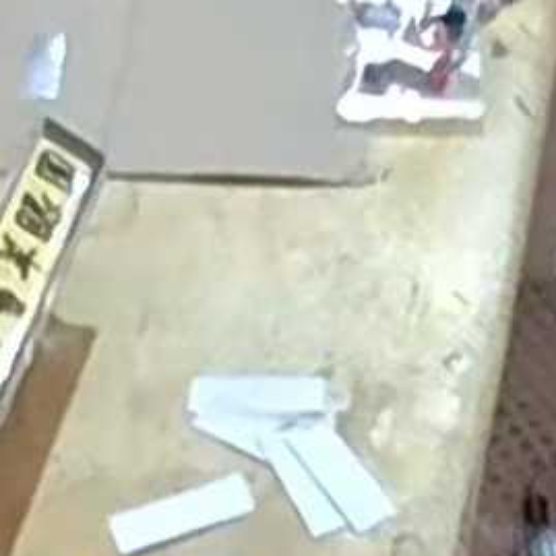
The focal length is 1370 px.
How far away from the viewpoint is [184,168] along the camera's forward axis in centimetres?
57.1

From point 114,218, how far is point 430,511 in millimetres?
185

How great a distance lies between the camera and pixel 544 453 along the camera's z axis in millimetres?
969

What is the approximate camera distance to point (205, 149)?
57.8 centimetres

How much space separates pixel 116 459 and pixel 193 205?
12.8cm

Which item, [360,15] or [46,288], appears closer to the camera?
[46,288]

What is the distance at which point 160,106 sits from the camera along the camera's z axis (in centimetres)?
59.8

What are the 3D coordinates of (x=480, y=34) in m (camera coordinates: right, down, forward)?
(0.089, -0.107, 0.623)

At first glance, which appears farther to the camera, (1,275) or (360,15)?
(360,15)

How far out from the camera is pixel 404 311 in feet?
1.679

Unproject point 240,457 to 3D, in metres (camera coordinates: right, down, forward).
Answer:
(-0.013, 0.061, 0.465)

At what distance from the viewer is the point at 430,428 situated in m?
0.472

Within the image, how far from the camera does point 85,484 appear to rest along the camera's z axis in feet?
1.514

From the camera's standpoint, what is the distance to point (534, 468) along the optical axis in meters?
0.958

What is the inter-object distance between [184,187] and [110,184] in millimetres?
30

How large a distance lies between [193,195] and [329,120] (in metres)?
0.069

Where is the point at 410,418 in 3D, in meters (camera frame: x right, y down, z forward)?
(0.046, 0.049, 0.476)

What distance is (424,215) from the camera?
54.7cm

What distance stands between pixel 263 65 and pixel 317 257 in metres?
0.116

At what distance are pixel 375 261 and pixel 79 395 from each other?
126 millimetres
